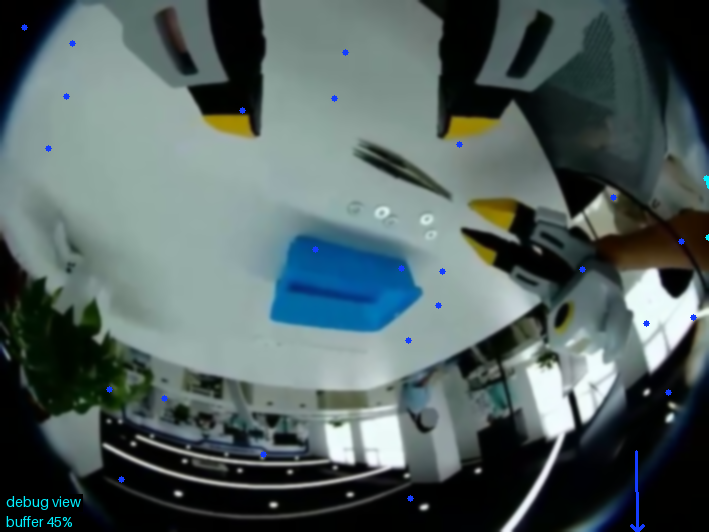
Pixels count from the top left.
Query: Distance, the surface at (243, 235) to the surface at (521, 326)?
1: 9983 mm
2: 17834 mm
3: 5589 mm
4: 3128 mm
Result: 4: 3128 mm
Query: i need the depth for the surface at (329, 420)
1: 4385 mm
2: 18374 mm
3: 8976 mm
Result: 1: 4385 mm
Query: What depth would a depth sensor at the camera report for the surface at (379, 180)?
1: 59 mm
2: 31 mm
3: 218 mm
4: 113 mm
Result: 3: 218 mm
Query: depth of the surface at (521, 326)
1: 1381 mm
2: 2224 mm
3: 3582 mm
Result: 2: 2224 mm
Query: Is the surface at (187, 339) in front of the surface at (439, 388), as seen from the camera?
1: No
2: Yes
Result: 2: Yes
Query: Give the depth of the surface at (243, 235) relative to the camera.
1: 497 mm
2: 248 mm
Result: 2: 248 mm
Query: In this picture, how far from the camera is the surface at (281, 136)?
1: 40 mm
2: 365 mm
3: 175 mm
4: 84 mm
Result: 3: 175 mm
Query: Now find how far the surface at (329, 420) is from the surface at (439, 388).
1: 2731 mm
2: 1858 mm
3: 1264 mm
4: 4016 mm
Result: 1: 2731 mm
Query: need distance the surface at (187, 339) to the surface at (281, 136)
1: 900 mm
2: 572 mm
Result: 2: 572 mm
